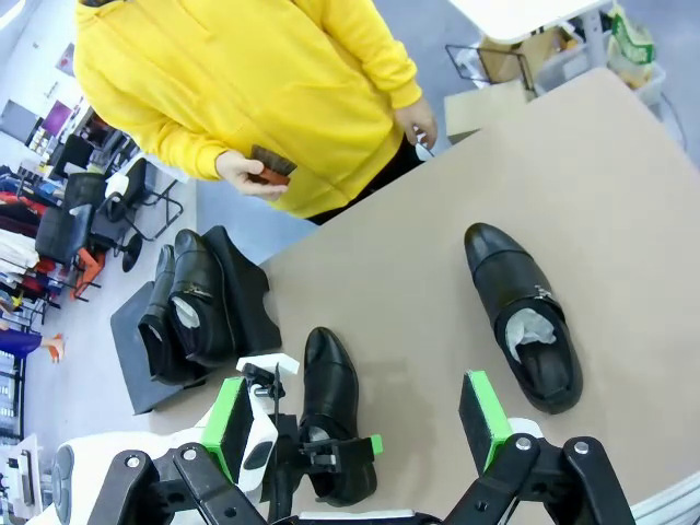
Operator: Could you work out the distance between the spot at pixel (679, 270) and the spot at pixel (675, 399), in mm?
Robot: Around 161 mm.
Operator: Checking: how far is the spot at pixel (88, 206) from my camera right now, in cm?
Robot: I'd estimate 252.9 cm.
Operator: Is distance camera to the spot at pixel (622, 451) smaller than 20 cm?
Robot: No
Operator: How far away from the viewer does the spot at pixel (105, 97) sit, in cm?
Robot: Maybe 57.8 cm.
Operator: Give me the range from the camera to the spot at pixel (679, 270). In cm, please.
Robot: The depth is 37.9 cm.
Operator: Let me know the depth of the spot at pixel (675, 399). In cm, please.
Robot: It's roughly 34.0 cm from the lens.
